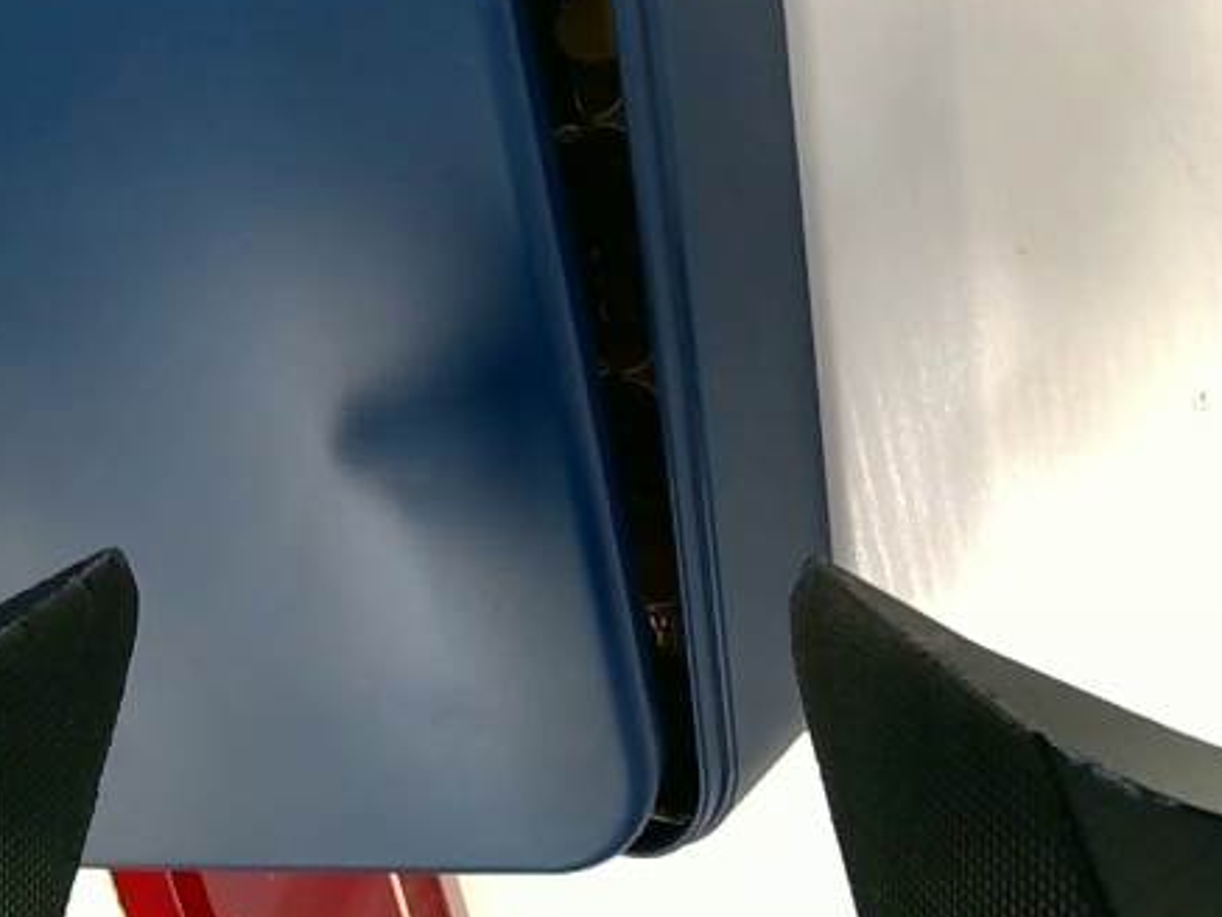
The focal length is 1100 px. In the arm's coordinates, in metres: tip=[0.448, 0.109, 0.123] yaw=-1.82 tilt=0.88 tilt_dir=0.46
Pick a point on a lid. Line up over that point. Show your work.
Lid: at (93, 191)
Going straight down, the gripper lands at: (538, 550)
Error right in the image ≈ -0.067 m
Error up in the image ≈ 0.052 m
Image right, in the arm's axes = (cos(yaw), sin(yaw)) = (cos(-1.82), sin(-1.82)) = (-0.247, -0.969)
Image up, in the arm's axes = (-sin(yaw), cos(yaw)) = (0.969, -0.247)
Move = error right * image right + error up * image up = -0.067 * (-0.247, -0.969) + 0.052 * (0.969, -0.247) = (0.067, 0.052) m
Goal = tip + move = (0.448, 0.109) + (0.067, 0.052) = (0.515, 0.161) m
Distance to move = sqrt(0.067^2 + 0.052^2) = 0.085 m
Lined up before the move (within 0.02 m)? 0.085 >= 0.02, so no
